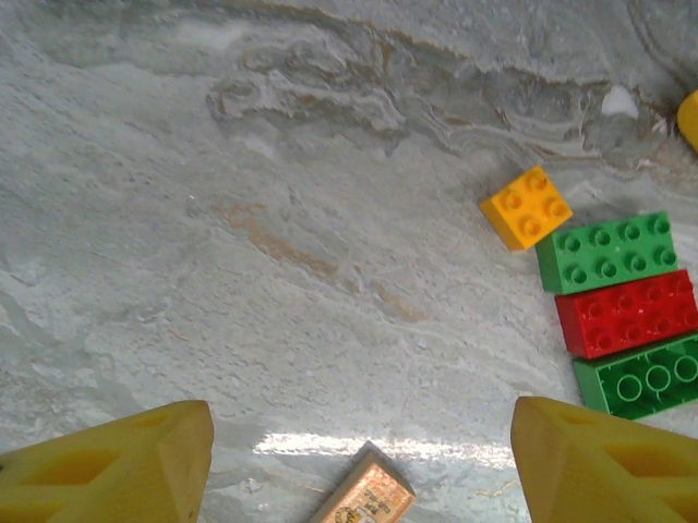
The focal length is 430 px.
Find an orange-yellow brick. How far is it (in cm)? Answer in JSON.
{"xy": [527, 205], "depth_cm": 21.3}
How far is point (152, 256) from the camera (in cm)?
21.9
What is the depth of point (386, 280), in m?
0.23
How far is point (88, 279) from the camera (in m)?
0.22
